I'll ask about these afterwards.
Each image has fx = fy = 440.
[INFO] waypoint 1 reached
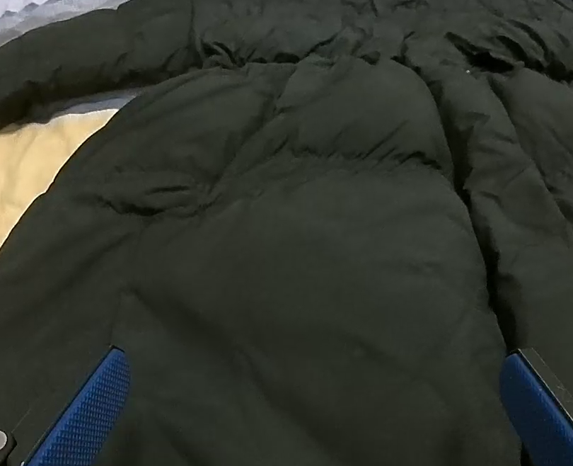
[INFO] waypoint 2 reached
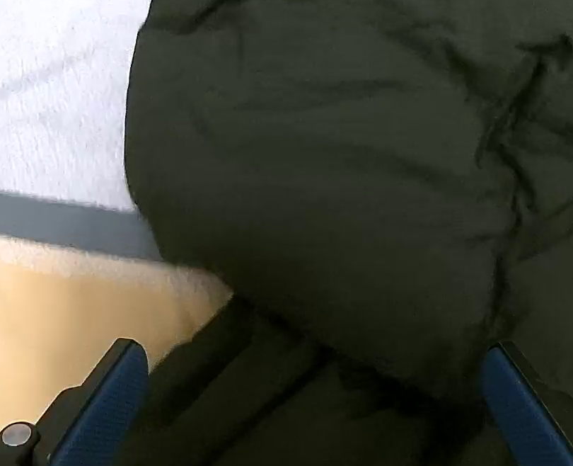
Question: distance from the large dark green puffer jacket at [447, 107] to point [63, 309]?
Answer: Around 19 centimetres.

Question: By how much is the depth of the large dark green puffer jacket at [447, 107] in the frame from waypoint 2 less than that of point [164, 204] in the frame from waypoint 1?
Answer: 7 centimetres.

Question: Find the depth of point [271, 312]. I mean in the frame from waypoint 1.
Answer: Around 16 centimetres.

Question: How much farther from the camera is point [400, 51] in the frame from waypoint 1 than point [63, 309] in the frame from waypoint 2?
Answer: 15 centimetres.

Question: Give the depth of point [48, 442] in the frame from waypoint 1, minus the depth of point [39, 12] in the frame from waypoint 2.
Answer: -14 centimetres.

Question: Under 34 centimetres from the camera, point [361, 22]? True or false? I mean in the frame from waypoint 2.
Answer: True.

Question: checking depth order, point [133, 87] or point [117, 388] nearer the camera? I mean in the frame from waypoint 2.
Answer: Point [117, 388].

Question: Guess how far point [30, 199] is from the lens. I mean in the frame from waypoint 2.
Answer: Around 20 centimetres.

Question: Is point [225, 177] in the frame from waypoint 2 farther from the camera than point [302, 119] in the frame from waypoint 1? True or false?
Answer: False.

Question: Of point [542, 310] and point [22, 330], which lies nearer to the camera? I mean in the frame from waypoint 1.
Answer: Point [542, 310].

